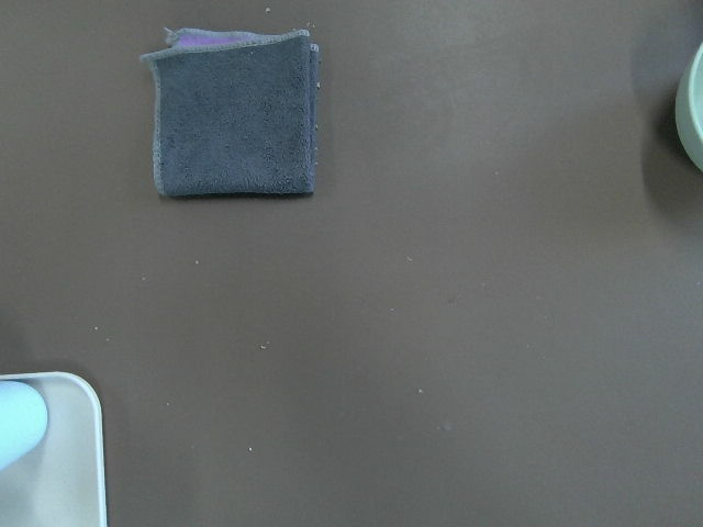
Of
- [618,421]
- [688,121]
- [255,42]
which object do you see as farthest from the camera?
[255,42]

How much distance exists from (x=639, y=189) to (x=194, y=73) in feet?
1.14

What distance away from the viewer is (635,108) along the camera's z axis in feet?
1.24

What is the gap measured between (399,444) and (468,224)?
0.17 m

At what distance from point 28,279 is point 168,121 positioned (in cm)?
17.1

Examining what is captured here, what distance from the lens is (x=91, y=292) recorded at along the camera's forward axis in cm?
40.2

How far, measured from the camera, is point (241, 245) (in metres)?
0.40

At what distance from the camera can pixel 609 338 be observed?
1.209ft

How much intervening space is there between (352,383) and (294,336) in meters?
0.06

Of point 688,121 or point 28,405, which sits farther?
point 28,405

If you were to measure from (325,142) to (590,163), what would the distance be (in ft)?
0.65

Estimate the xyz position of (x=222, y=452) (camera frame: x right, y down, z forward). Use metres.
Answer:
(-0.099, 0.145, 0.386)

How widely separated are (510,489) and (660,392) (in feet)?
0.42

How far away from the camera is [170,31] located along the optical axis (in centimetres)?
40.6

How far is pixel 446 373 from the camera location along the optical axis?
0.38 m

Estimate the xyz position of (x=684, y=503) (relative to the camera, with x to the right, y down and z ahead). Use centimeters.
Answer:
(23.5, 17.1, 35.7)

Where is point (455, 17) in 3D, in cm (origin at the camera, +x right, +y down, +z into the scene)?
(7.9, -19.0, 39.3)

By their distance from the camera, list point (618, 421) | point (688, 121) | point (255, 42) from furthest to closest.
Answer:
1. point (255, 42)
2. point (618, 421)
3. point (688, 121)

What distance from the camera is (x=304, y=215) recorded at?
1.287ft

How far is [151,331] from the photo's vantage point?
0.40 metres

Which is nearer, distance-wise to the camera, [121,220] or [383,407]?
[383,407]

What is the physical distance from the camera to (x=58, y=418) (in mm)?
397

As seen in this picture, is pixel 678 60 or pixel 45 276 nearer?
pixel 678 60
